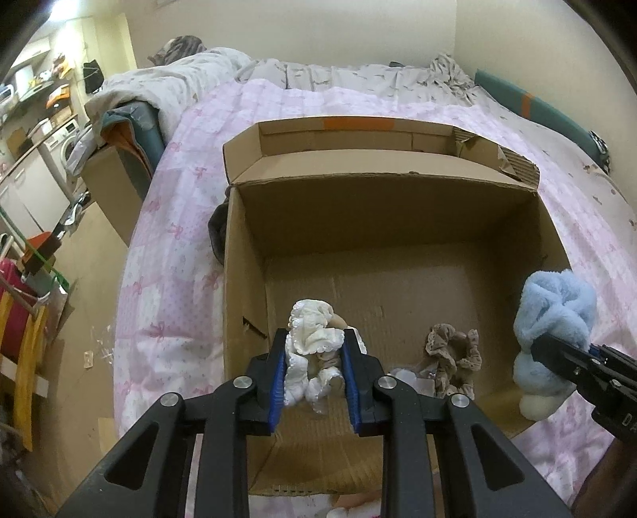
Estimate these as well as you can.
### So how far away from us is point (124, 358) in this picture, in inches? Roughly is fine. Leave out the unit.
9

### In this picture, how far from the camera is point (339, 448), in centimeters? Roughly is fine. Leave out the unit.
16

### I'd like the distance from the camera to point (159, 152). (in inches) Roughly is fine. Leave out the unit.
13

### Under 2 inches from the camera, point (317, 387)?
No.

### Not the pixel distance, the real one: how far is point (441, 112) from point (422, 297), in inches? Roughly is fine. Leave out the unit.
30

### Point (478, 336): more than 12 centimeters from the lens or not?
Yes.

